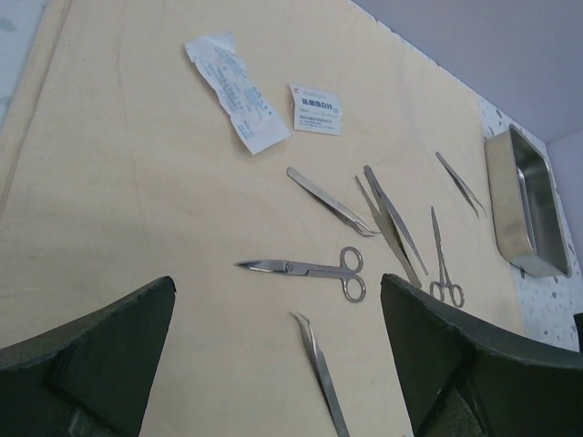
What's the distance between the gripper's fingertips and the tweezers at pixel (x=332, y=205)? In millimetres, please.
199 mm
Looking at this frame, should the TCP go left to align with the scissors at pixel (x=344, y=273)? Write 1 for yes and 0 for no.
0
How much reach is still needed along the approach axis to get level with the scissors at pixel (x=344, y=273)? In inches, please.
4.0 in
